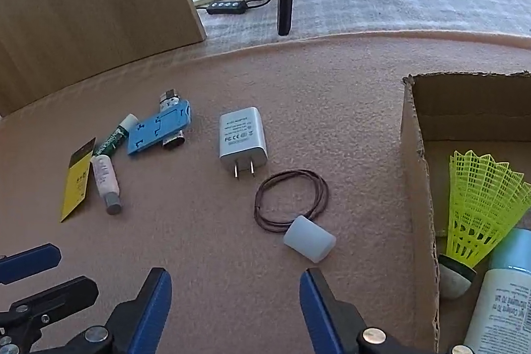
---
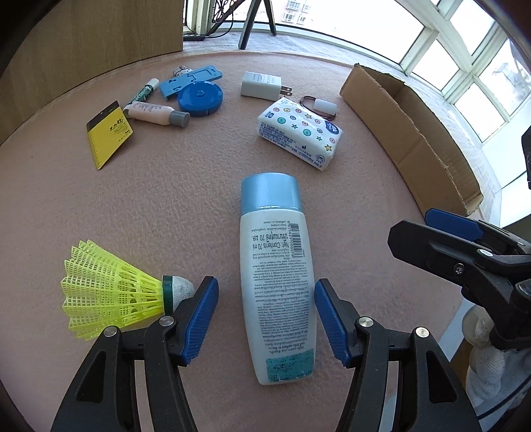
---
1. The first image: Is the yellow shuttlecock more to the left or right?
Right
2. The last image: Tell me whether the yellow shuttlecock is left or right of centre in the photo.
Left
